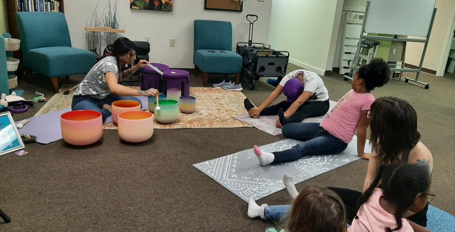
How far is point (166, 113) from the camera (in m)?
2.643
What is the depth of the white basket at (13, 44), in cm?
330.1
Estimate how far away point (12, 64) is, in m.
3.267
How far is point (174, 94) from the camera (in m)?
3.014
